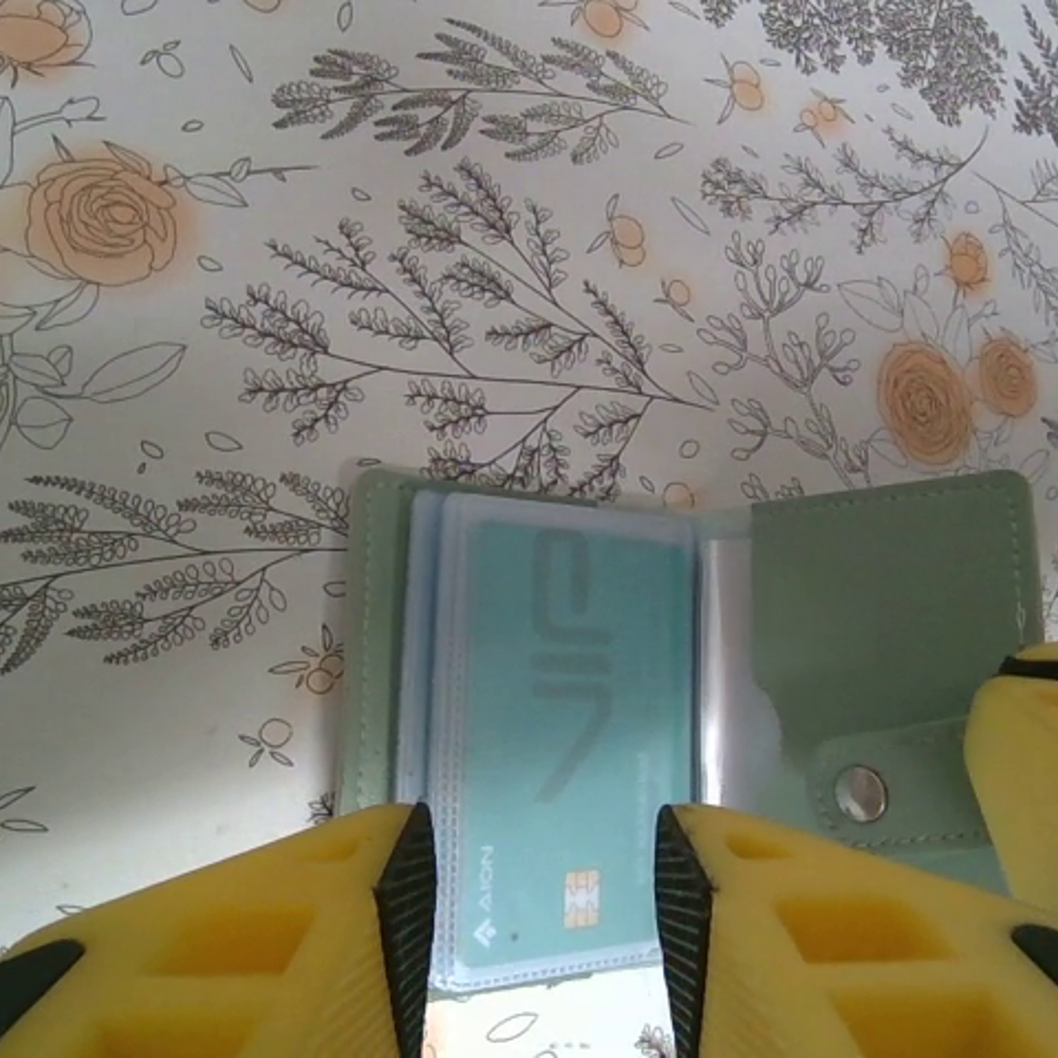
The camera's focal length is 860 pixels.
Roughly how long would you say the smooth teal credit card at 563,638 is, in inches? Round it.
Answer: Roughly 4 in at its longest.
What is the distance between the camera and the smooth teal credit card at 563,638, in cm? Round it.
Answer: Estimated at 18 cm.
